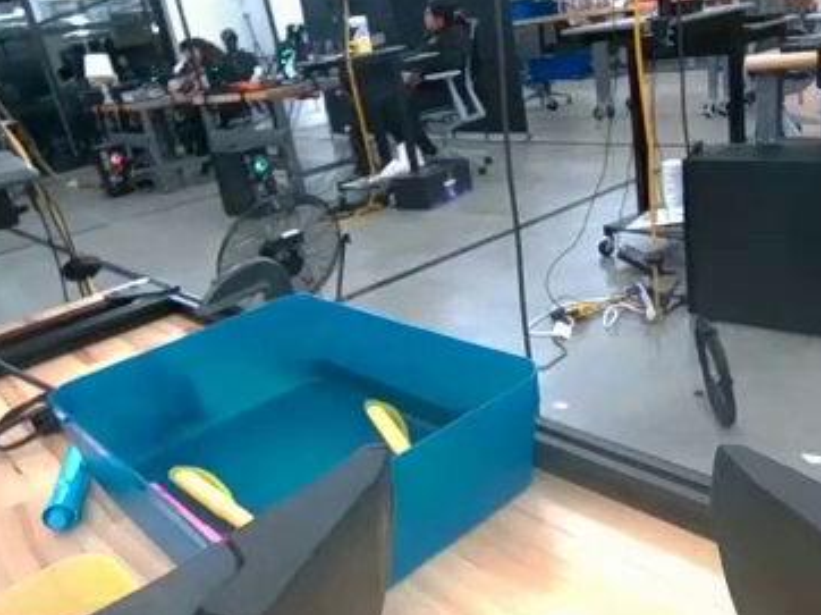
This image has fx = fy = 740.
### I want to touch the pink marker seen at x=193, y=525. How should I move, in my own frame? Roughly is fine. Don't use digits.
one hundred thirty-five millimetres to the left; one hundred twenty-one millimetres down; one hundred sixty-nine millimetres forward

### Is the gap between the fingertips and the yellow marker seen at x=193, y=479 smaller than 600 millimetres?
yes

